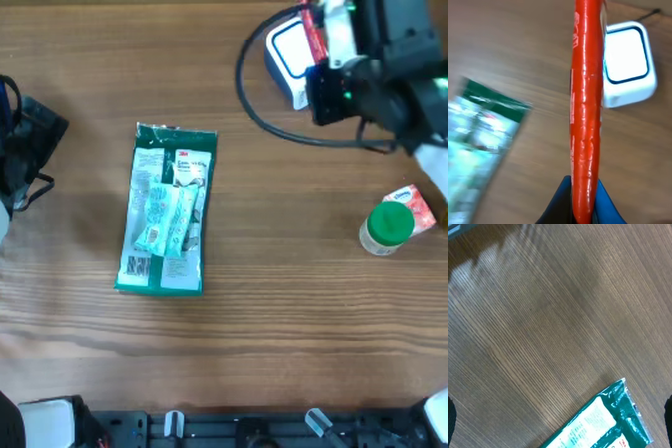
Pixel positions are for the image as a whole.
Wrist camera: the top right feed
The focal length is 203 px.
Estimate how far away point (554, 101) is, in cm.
39.0
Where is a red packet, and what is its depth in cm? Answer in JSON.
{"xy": [586, 112], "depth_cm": 6.5}
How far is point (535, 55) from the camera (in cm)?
41.4
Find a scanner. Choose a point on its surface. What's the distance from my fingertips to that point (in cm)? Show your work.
Where the fingertips would meet: pixel (581, 185), depth ≈ 9.5 cm
Scanner: pixel (630, 62), depth ≈ 32.5 cm
Ahead = object depth − fingertip depth = 32.5 − 9.5 = 23.0 cm
Right of the fingertips ≈ 7.9 cm
Down from the fingertips ≈ -11.4 cm
Straight-line distance = √(ahead² + right² + down²) = √(23.0² + 7.9² + (-11.4)²) = 26.9 cm
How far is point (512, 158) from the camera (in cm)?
36.9
